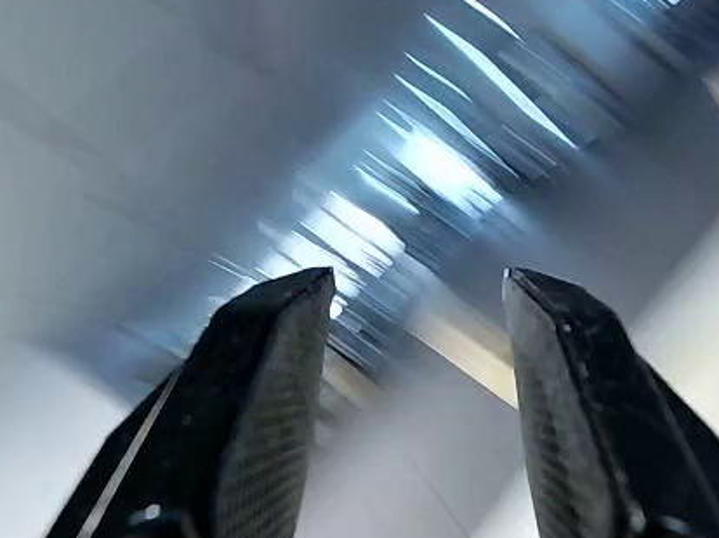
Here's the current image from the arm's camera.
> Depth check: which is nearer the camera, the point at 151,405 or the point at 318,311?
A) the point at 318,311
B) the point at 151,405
B) the point at 151,405
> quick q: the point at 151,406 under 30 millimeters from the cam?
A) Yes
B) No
B) No
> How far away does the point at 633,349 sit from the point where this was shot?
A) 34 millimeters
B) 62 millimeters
B) 62 millimeters
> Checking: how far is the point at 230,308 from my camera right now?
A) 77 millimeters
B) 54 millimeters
A) 77 millimeters
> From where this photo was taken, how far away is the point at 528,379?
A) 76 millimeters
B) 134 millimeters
A) 76 millimeters
